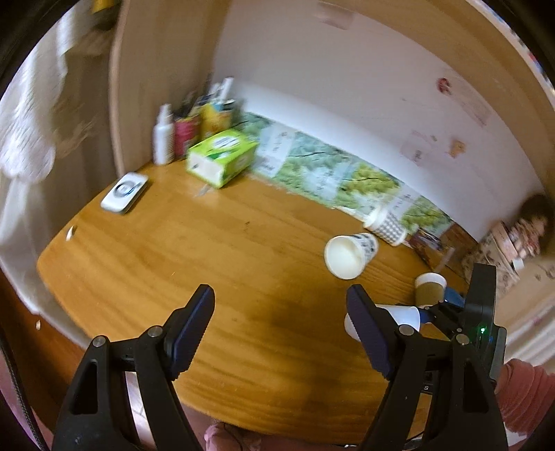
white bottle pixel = column 163, row 136
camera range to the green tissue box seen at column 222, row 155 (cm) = 37.3
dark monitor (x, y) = dark monitor not visible
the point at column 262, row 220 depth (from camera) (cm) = 38.7
